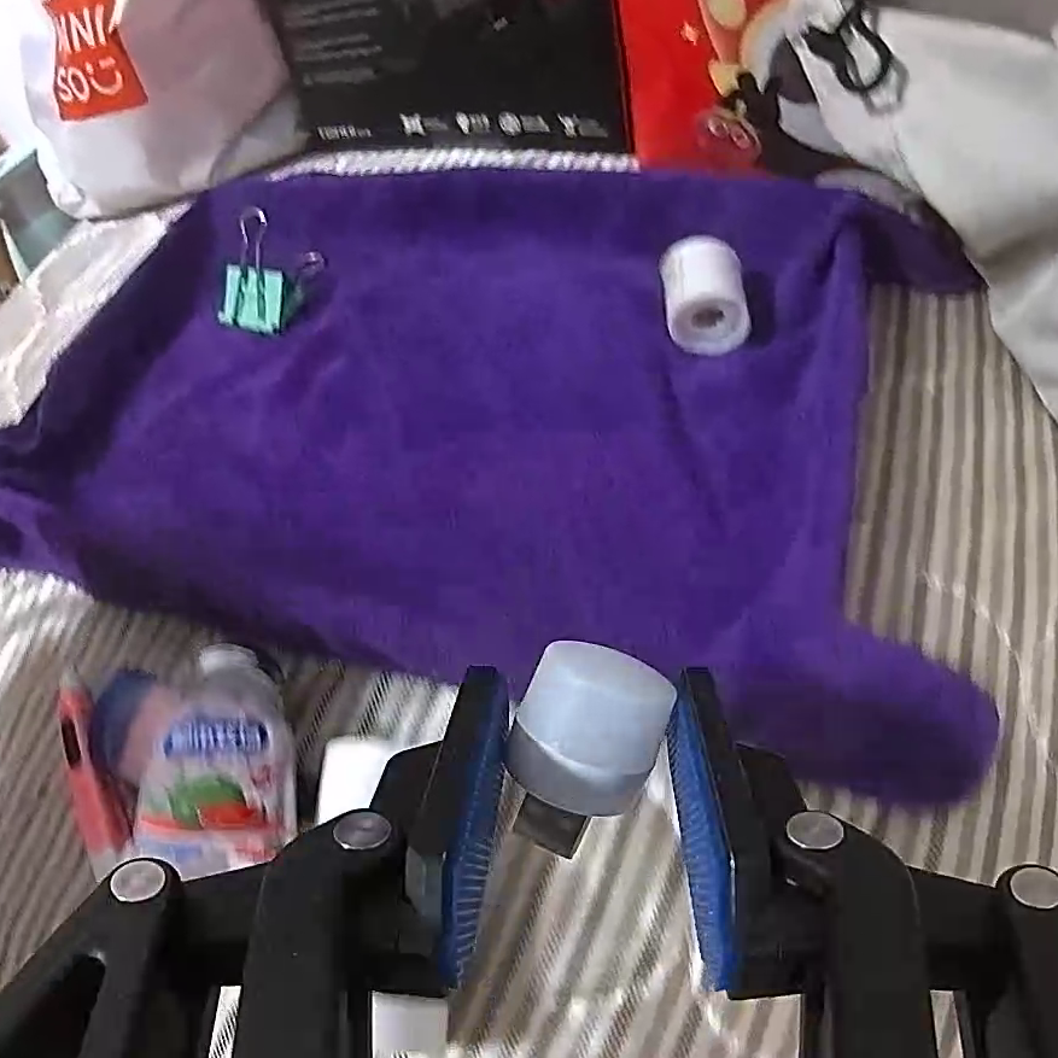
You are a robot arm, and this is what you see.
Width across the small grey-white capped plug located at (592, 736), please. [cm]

2.2 cm

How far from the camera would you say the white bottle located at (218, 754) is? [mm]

157 mm

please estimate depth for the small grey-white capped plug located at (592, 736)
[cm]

10.7 cm

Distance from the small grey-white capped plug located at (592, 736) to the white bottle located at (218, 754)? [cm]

10.7 cm

